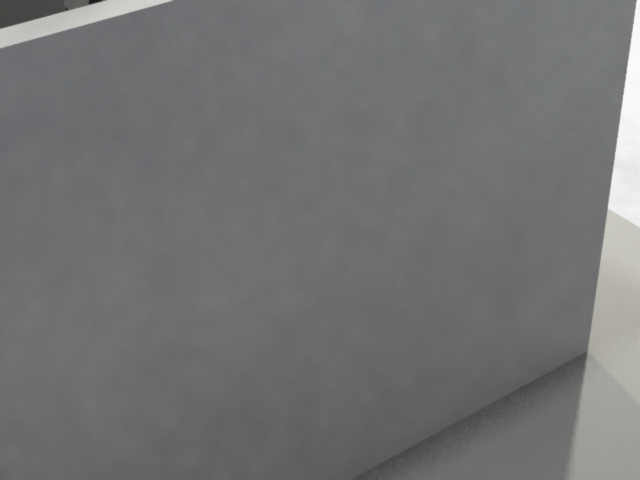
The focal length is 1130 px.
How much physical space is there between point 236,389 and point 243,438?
0.079 feet

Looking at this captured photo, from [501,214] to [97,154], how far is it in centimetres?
17.9

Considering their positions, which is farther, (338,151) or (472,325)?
(472,325)

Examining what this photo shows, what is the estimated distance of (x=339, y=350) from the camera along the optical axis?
415mm

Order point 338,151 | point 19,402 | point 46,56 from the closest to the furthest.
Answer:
point 46,56, point 19,402, point 338,151

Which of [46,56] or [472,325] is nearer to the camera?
[46,56]

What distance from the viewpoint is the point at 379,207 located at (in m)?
0.393

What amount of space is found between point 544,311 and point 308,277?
139 mm

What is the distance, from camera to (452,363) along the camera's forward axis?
0.461 meters

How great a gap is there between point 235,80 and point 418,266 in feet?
0.399

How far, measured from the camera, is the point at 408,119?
38.1cm

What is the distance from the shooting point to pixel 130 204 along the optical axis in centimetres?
33.0

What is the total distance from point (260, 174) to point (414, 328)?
113 millimetres

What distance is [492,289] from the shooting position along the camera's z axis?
1.489ft

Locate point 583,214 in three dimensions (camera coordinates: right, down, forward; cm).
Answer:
(10.9, -1.1, 46.7)

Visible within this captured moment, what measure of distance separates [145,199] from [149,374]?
0.065 metres

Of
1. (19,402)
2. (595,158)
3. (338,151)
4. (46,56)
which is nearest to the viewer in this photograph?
(46,56)

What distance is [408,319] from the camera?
1.414 ft

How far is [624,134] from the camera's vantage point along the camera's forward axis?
7.793 feet

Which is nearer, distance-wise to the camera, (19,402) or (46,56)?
(46,56)

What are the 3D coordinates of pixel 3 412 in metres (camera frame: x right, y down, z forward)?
(-0.095, 0.052, 0.338)

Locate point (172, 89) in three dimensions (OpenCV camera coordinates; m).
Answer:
(-0.042, -0.043, 0.320)

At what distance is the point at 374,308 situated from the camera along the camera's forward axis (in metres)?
0.416
